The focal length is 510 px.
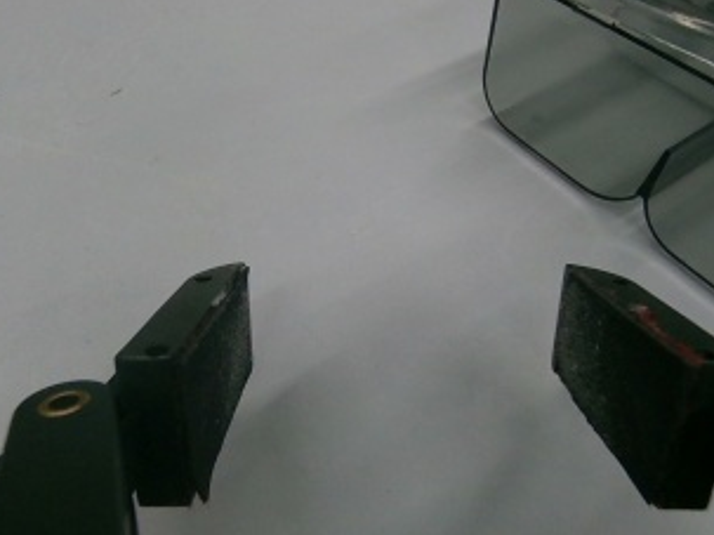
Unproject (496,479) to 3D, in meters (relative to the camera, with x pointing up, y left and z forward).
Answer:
(-0.044, -0.029, 0.105)

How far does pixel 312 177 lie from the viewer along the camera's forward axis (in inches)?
6.11

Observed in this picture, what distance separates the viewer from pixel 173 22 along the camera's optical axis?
8.13 inches

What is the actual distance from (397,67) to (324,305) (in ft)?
0.34

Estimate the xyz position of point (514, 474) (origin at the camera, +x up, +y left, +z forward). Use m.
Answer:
(-0.043, -0.033, 0.105)

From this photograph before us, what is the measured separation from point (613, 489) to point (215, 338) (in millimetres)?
85

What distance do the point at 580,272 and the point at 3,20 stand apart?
0.24m

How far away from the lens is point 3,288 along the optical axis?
0.13 m

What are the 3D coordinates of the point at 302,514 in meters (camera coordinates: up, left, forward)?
(-0.050, 0.011, 0.102)

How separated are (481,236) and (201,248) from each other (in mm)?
77

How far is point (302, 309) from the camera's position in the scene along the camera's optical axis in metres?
0.13

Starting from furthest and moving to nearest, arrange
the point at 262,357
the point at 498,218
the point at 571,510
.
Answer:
the point at 498,218, the point at 262,357, the point at 571,510

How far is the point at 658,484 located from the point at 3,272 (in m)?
0.16

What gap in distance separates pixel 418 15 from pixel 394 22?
0.43 inches

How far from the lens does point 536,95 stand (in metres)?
0.15

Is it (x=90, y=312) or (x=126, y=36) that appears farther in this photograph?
(x=126, y=36)

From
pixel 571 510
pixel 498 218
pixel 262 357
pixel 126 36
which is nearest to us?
pixel 571 510

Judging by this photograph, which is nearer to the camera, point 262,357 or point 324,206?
point 262,357

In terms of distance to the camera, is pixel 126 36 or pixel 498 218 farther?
pixel 126 36

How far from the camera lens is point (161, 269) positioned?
0.14 m

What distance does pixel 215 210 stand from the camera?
148mm

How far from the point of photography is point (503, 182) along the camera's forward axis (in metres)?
0.15

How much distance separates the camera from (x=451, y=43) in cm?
19.4
